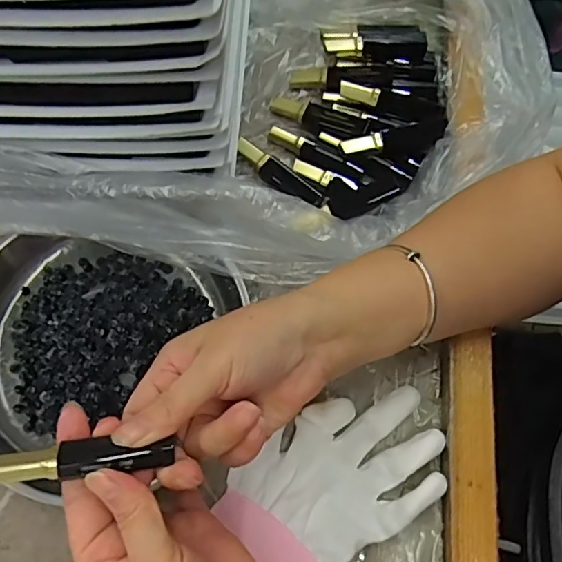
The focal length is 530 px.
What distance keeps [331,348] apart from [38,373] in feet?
0.721

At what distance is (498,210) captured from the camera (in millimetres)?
322

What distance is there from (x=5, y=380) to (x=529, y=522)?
15.10 inches

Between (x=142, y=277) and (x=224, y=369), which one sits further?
(x=142, y=277)

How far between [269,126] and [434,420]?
259mm

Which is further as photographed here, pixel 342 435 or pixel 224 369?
pixel 342 435

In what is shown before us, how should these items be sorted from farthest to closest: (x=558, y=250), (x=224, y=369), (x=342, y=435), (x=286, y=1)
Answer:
(x=286, y=1)
(x=342, y=435)
(x=558, y=250)
(x=224, y=369)

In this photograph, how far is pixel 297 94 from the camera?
44.9 centimetres

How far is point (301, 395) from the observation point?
0.926ft

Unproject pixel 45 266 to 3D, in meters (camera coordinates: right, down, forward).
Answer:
(-0.178, -0.011, 0.398)

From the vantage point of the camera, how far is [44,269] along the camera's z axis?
0.397 meters

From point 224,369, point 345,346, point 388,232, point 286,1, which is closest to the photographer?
point 224,369

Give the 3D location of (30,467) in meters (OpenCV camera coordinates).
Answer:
(-0.114, 0.085, 0.239)

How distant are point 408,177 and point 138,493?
298 millimetres

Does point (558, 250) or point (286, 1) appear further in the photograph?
point (286, 1)

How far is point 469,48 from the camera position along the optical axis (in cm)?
42.5

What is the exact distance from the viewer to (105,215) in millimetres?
355

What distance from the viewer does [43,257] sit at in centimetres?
40.2

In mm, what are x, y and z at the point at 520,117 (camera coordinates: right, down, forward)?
(179, -122, 398)

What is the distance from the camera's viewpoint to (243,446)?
0.258m

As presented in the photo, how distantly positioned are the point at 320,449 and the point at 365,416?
0.037 meters

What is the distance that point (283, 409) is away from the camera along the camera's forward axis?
286mm

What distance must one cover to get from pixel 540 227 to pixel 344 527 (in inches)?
8.64
